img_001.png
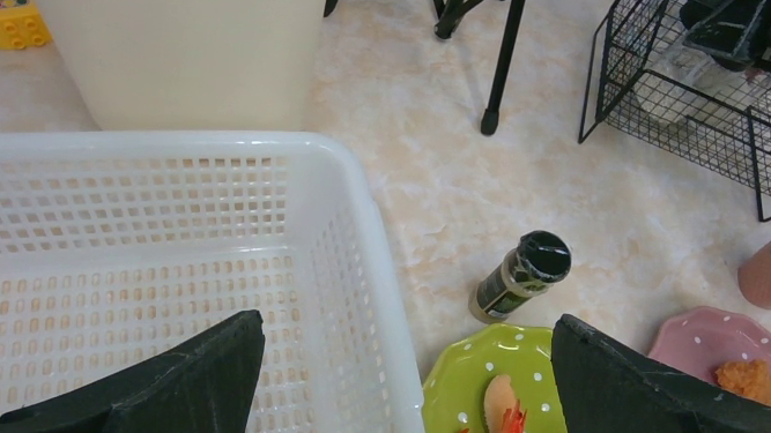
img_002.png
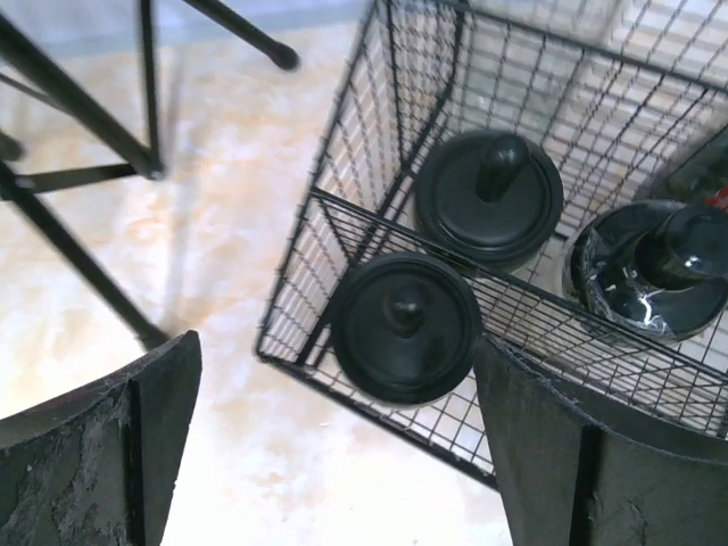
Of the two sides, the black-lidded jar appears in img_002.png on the right.
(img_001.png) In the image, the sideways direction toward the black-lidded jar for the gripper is right.
